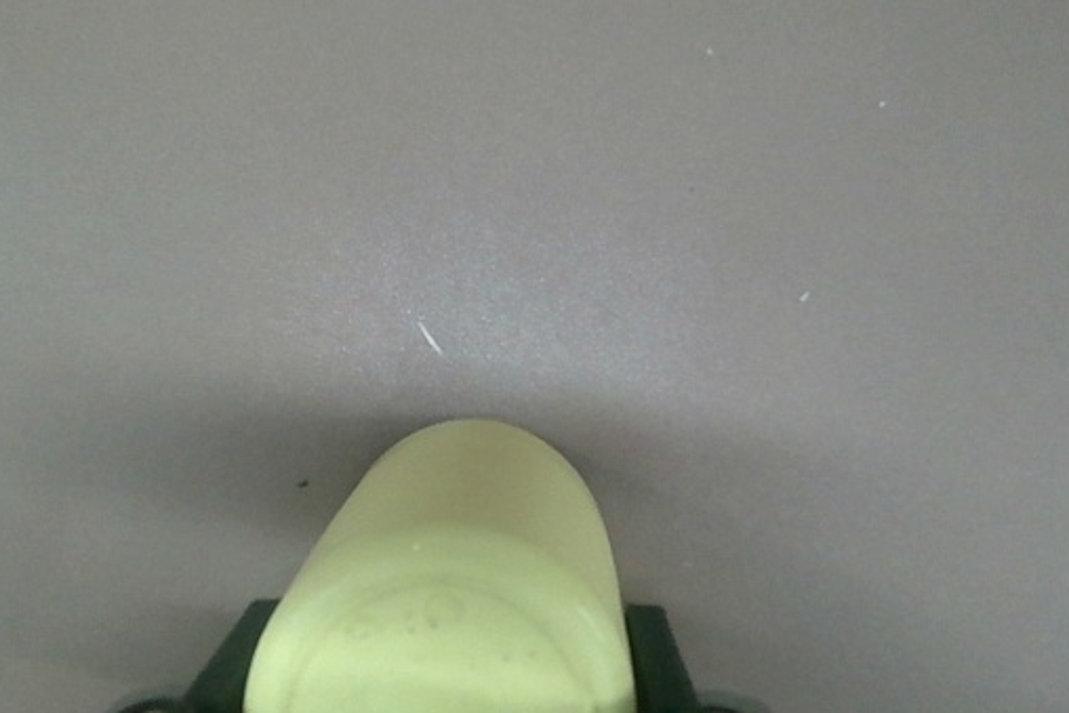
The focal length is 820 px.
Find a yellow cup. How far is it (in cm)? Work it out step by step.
Position in the image: (438, 693)
Edges: (264, 635), (626, 635)
Size in pixels = 626 − 264 = 362 px
True size ≈ 5.2 cm
Depth = focal length × true size ÷ size in pixels = 820 × 5.2 ÷ 362 = 11.8 cm
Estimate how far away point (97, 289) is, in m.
0.195
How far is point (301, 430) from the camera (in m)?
0.194
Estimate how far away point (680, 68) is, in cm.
20.0
